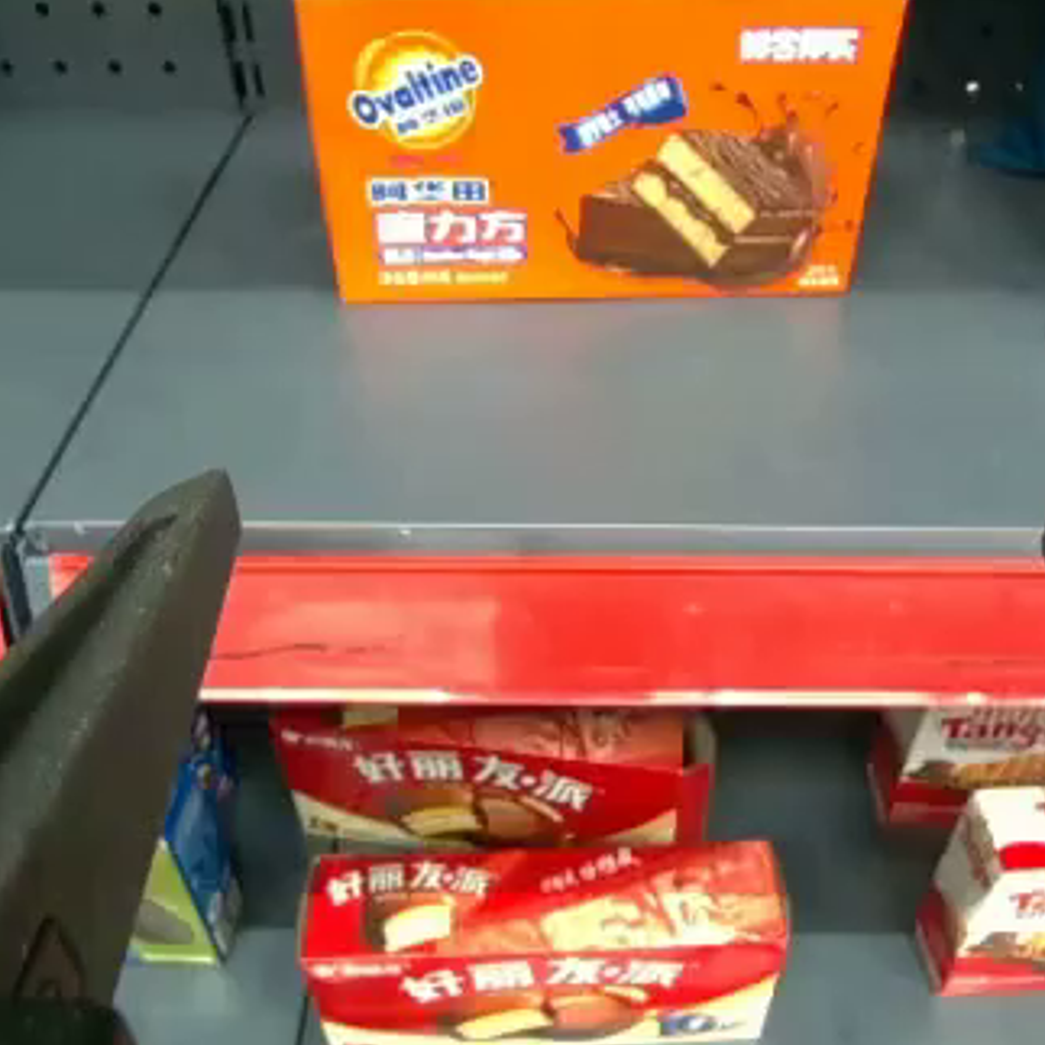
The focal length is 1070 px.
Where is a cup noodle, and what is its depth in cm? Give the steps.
Location: (613, 946)
Endpoints: (302, 958), (787, 942)
Size in pixels = √((787 − 302)² + (958 − 942)²) = 485 px
Real size ≈ 22.7 cm
Distance = focal length × real size ÷ size in pixels = 1070 × 22.7 ÷ 485 = 50.1 cm
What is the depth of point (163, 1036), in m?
0.57
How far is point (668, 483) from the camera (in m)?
0.30
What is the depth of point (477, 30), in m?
0.30
